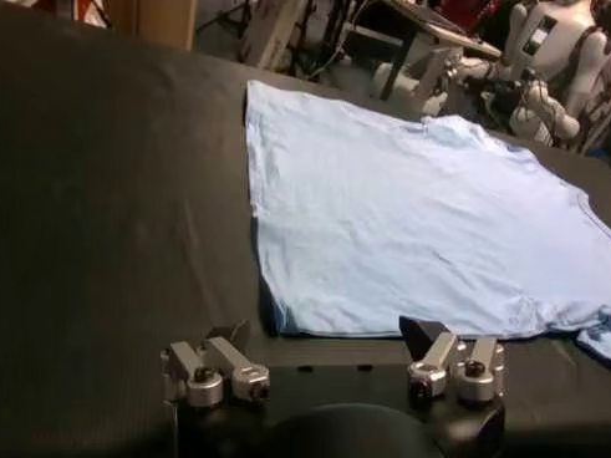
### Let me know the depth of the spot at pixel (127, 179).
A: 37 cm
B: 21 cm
A

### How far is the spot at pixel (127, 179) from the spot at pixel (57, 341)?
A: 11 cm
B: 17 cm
B

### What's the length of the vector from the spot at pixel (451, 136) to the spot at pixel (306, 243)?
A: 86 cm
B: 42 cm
B

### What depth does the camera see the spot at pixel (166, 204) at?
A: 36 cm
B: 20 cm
A

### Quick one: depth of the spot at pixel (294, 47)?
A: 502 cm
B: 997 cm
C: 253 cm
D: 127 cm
C

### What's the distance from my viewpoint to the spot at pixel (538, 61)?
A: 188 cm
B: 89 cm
A

